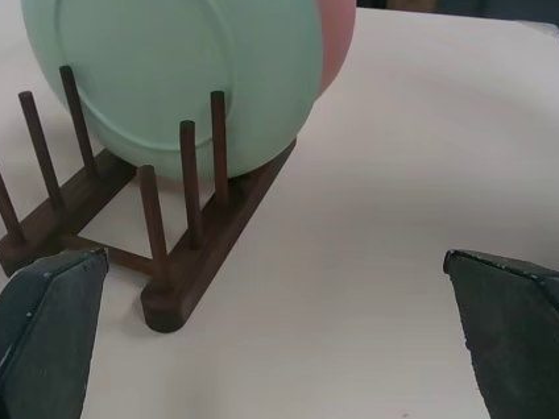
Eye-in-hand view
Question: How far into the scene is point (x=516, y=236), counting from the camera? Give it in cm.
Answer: 33 cm.

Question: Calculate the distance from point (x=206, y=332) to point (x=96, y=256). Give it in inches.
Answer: 7 in.

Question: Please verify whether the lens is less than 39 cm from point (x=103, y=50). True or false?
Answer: True.

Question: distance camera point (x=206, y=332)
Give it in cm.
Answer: 26 cm.

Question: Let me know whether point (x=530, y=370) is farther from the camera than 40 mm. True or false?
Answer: True.

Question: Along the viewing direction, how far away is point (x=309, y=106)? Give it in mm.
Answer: 290 mm.

